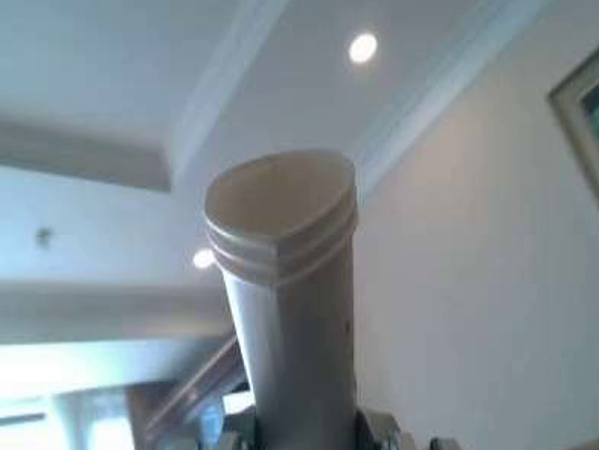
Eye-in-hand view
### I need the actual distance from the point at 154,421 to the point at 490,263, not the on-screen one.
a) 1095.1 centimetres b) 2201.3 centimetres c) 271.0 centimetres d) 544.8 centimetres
c) 271.0 centimetres

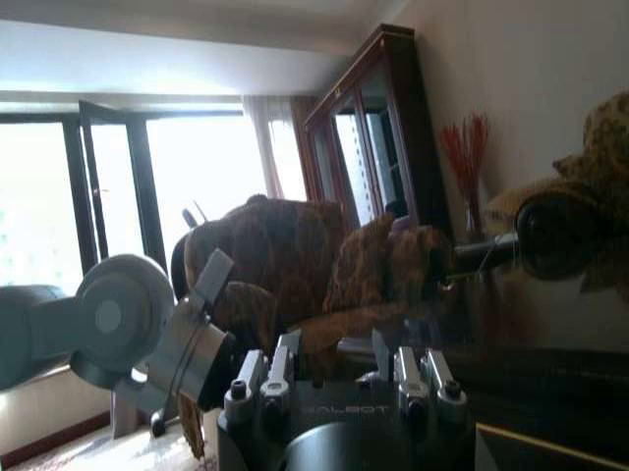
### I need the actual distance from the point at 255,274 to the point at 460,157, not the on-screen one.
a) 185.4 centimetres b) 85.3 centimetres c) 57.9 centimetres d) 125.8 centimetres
a) 185.4 centimetres

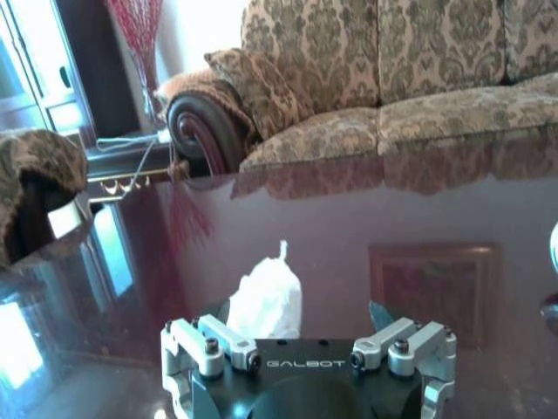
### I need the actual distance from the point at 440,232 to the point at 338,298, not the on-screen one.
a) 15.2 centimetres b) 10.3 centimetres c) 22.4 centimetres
a) 15.2 centimetres

